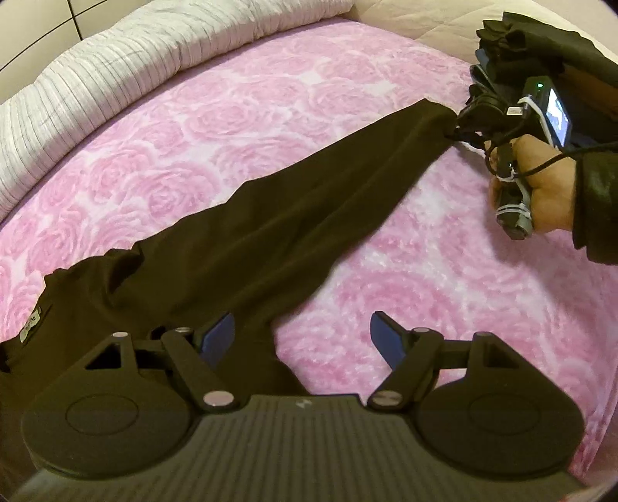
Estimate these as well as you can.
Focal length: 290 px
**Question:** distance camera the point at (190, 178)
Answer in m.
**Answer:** It's 0.363 metres away.

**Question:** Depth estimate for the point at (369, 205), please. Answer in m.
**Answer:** The point at (369, 205) sits about 0.324 metres away.

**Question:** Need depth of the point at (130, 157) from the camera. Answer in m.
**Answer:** Somewhere near 0.392 metres.

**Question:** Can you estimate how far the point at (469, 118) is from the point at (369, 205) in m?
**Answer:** Best guess: 0.174 metres.

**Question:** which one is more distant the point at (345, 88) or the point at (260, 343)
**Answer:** The point at (345, 88), I'd say.

